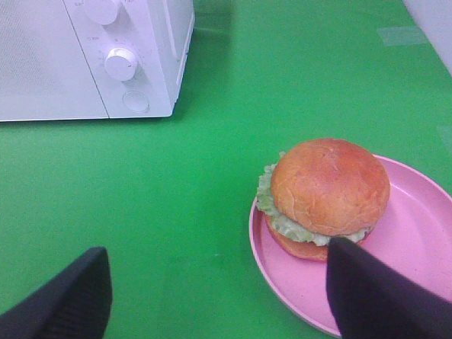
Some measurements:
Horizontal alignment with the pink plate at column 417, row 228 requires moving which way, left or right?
right
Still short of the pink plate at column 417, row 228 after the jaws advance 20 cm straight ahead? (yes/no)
yes
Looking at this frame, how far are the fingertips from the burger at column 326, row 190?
22.5 cm
